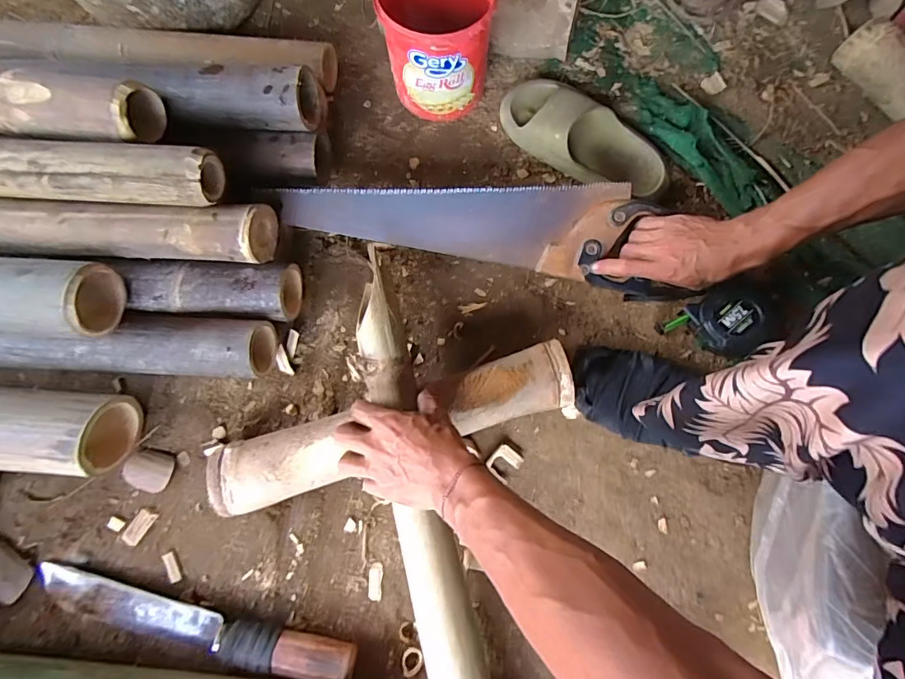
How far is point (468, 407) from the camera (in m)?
0.489
